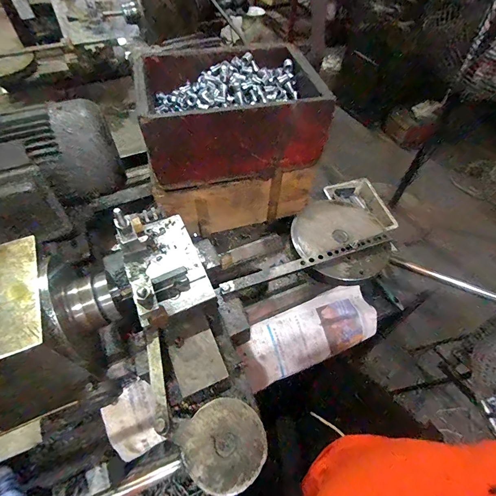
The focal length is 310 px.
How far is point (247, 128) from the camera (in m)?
0.581
